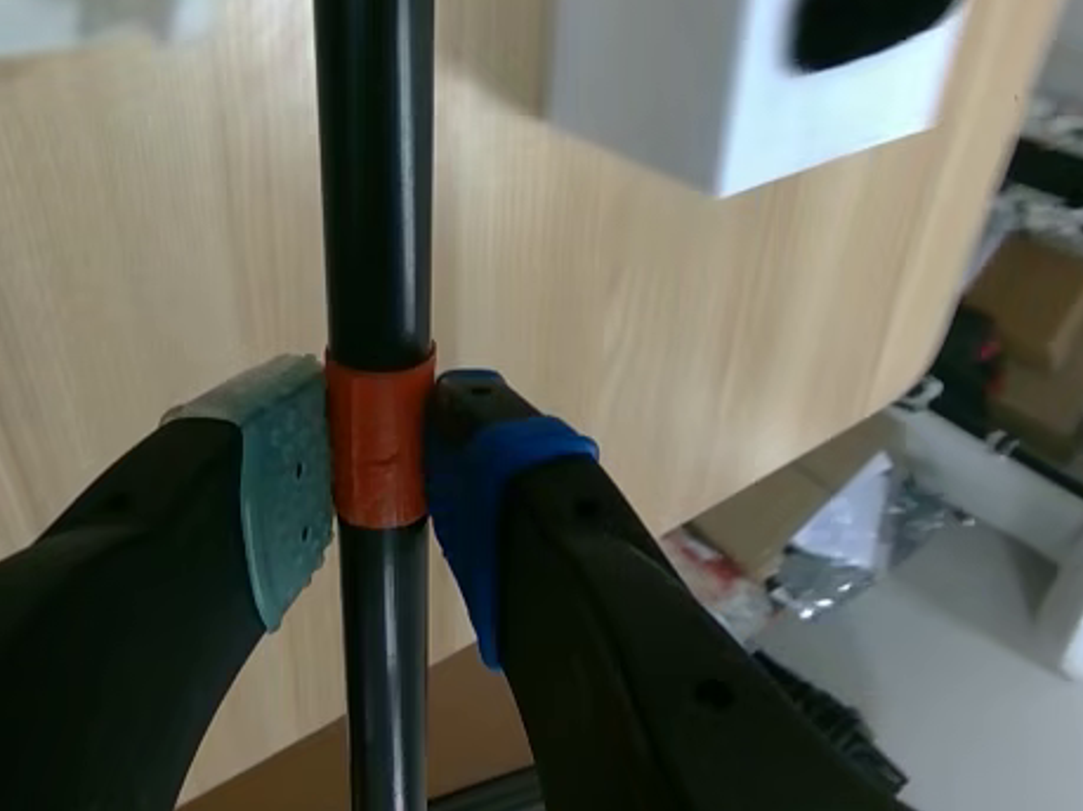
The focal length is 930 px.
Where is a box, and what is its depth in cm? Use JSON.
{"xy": [1036, 291], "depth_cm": 193.7}
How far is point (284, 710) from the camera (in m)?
0.396
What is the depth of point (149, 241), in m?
0.254
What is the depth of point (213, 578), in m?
0.091
